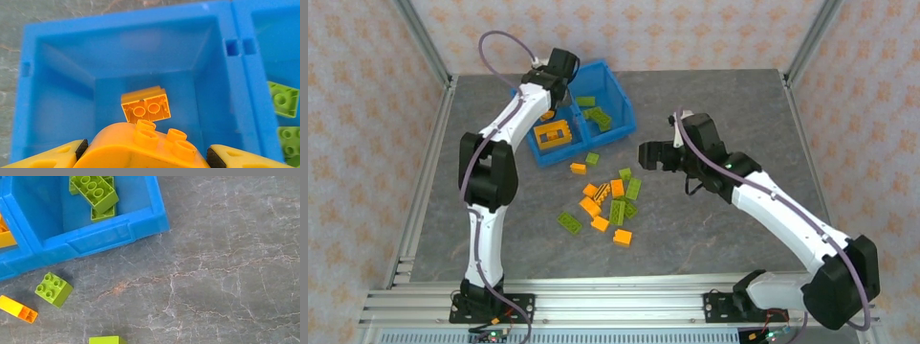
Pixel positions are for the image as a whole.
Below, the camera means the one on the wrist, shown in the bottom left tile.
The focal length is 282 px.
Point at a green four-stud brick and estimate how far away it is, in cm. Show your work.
Pixel: (53, 288)
Opposite edges: (42, 281), (66, 297)
Span in the image = √((66 − 42)² + (297 − 281)²) = 29 px
True span ≈ 3.6 cm
Depth = focal length × true span / span in the image = 282 × 3.6 / 29 = 35.0 cm
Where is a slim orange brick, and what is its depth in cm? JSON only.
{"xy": [17, 308], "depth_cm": 32.8}
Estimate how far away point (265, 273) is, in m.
0.289
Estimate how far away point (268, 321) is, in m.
0.272
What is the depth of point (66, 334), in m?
0.332
